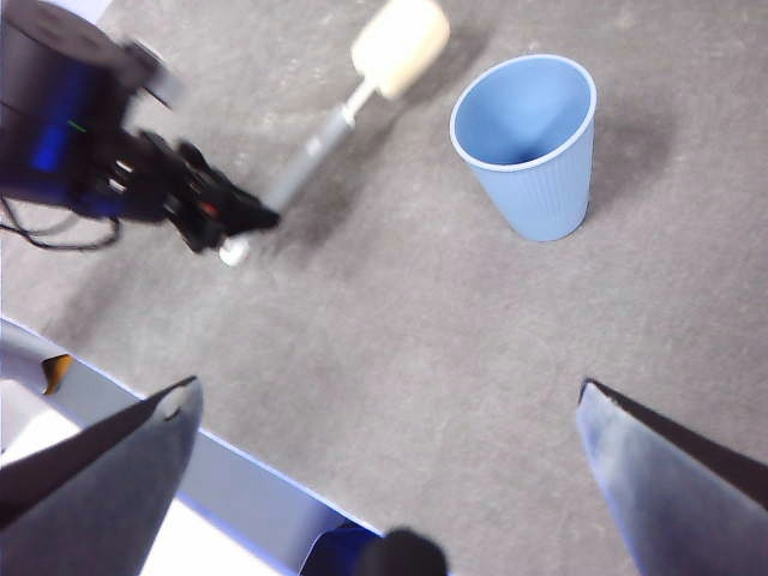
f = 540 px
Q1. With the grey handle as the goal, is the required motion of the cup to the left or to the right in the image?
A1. left

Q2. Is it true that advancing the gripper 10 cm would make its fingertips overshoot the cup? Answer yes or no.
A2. no

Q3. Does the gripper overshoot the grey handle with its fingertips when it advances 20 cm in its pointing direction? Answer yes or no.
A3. no

